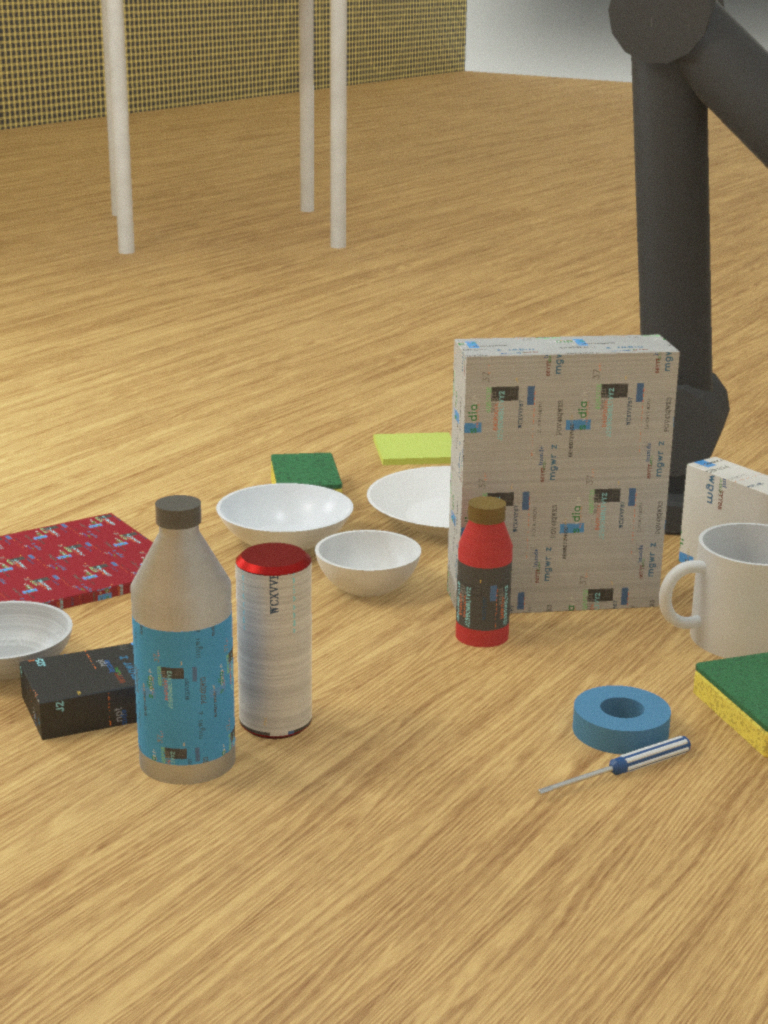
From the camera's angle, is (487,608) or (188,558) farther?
(487,608)

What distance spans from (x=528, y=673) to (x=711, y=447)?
36.3 centimetres

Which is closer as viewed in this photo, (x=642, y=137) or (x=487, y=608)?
(x=487, y=608)

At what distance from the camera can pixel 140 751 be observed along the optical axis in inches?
41.43

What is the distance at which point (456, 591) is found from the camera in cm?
130.1

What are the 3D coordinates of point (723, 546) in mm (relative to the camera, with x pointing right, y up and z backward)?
(283, -29, -1280)

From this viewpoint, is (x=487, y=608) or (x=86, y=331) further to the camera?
(x=86, y=331)

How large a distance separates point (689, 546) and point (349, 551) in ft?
1.021

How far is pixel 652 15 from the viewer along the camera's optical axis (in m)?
1.330

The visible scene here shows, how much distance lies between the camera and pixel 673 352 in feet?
4.068

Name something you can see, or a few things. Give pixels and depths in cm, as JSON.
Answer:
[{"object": "box", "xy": [567, 463], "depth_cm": 126.2}, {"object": "screwdriver", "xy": [632, 761], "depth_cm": 105.7}]

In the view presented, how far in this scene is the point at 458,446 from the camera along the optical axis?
49.87 inches

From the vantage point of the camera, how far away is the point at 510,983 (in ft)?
2.782

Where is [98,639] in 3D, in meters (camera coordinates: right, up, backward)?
(-0.232, -0.104, -1.248)

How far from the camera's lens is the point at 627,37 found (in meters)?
1.343

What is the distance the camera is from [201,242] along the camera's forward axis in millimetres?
2808

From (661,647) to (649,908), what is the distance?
0.362m

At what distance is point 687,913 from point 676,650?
36.0cm
